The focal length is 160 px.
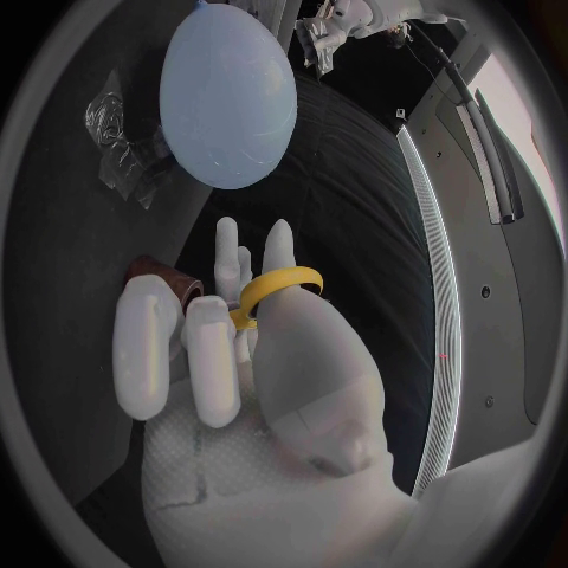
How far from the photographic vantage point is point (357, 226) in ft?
3.17

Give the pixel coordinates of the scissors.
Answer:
(279, 288)

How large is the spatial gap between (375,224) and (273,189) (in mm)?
781

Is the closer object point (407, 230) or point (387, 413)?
point (387, 413)

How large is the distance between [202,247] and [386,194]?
60.95 inches

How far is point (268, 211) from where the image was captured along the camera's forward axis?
2.606ft

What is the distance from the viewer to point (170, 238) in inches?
11.14

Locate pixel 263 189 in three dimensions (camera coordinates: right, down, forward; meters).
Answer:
(-0.091, -0.416, 0.821)

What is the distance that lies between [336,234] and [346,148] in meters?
0.88

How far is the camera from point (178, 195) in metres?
0.26

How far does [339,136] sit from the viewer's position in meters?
1.23

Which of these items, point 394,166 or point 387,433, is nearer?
point 387,433

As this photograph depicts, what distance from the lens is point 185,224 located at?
1.047ft

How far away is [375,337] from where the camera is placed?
811 mm

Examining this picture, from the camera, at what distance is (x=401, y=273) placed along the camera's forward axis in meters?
1.01

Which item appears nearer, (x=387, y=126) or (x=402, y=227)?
(x=402, y=227)

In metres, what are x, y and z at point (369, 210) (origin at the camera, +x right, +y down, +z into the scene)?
(0.687, -0.452, 1.056)

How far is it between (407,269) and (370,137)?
4.740ft

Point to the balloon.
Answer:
(227,96)
